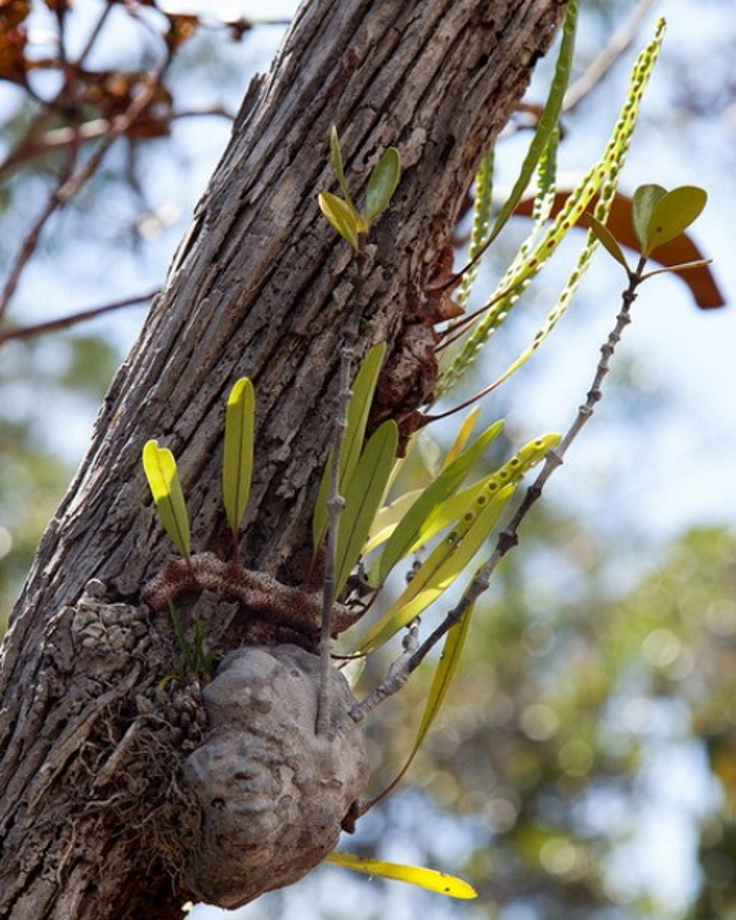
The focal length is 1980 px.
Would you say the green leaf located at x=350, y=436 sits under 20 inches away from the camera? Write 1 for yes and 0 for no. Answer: 0
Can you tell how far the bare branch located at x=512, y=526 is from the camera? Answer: 30.7 inches
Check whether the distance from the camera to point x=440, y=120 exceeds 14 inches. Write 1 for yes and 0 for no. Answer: 1
